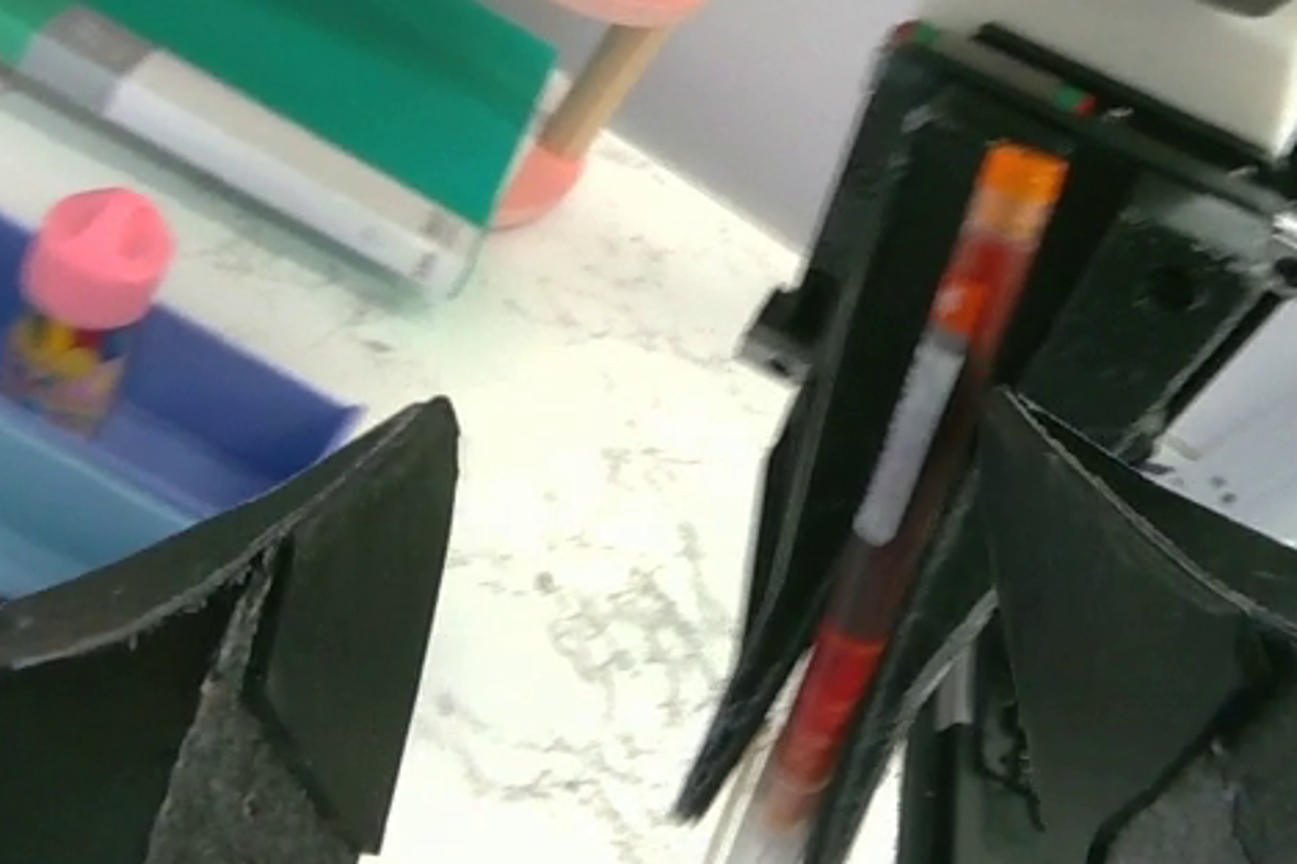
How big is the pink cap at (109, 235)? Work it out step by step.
Physical size ~ 5.1 cm
Edge pixels: (67, 321), (133, 190)
Size in pixels = sqrt((133 - 67)**2 + (321 - 190)**2) = 147 px
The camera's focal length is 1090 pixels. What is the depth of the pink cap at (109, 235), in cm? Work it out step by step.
Distance = focal length * physical size / size in pixels = 1090 * 5.1 / 147 = 37.8 cm
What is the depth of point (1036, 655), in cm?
12.0
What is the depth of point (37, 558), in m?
0.42
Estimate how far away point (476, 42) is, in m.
0.70
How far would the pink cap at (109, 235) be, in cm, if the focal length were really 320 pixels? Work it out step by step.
Distance = focal length * physical size / size in pixels = 320 * 5.1 / 147 = 11.1 cm
